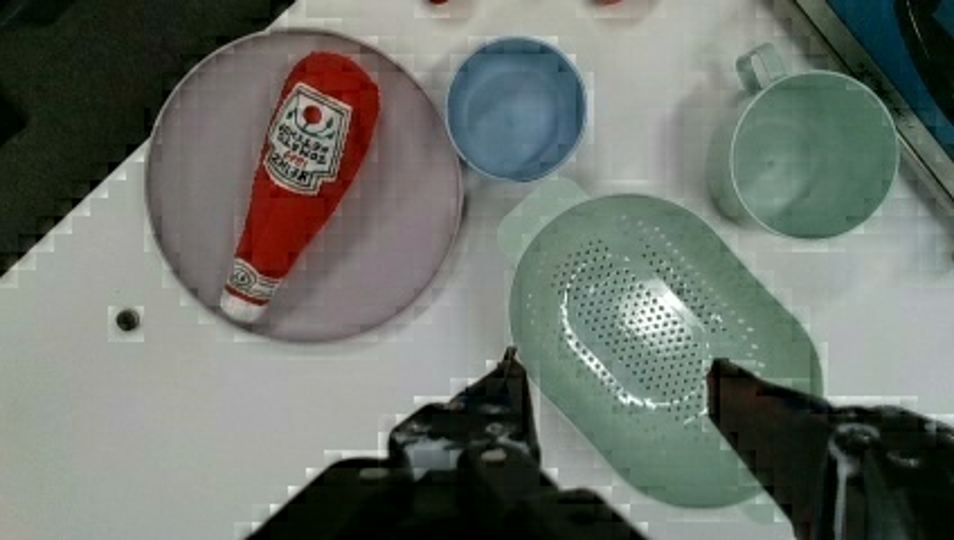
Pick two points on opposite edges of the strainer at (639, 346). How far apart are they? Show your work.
Actual size ~ 17.4 cm
Edge pixels: (567, 414), (735, 258)
Size in the image = sqrt((735 - 567)**2 + (414 - 258)**2) = 229 px
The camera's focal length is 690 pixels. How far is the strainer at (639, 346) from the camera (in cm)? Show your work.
Distance = focal length * actual size / size in the image = 690 * 17.4 / 229 = 52.4 cm
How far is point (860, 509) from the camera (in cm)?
11.7
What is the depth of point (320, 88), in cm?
50.3
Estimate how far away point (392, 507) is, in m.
0.101
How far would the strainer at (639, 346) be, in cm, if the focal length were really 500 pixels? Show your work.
Distance = focal length * actual size / size in the image = 500 * 17.4 / 229 = 38.0 cm
